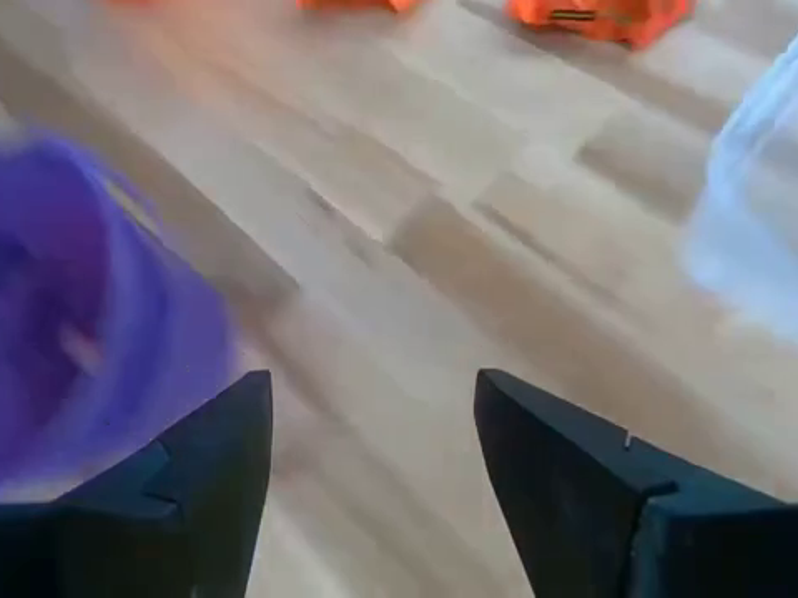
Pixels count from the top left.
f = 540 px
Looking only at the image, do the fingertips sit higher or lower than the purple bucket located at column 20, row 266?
lower
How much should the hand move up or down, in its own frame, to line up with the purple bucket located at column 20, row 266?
down: 2.6 centimetres
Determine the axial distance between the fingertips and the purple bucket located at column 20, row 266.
17.4 centimetres
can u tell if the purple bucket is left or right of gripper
left
